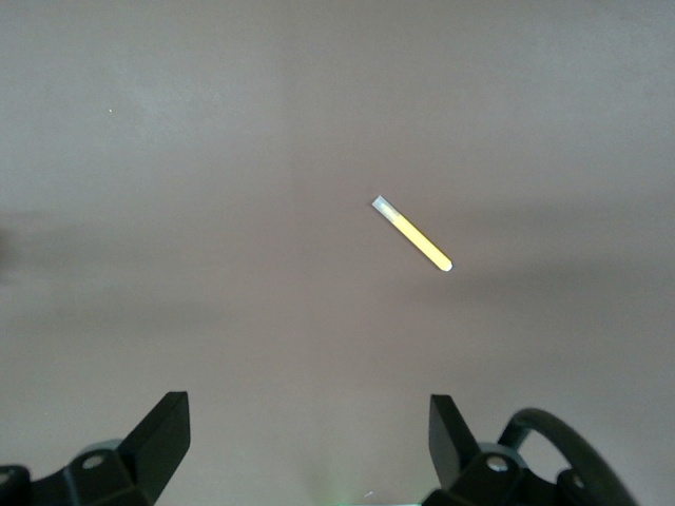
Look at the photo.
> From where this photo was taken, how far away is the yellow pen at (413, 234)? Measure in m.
0.515 metres.
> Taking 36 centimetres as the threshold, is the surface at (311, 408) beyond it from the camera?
yes
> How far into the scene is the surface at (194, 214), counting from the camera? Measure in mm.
Around 525 millimetres.
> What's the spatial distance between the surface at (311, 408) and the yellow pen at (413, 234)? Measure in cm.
Looks like 29.7 centimetres.
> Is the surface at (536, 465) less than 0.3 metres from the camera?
no
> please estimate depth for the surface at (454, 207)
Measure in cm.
Close to 50.8 centimetres.
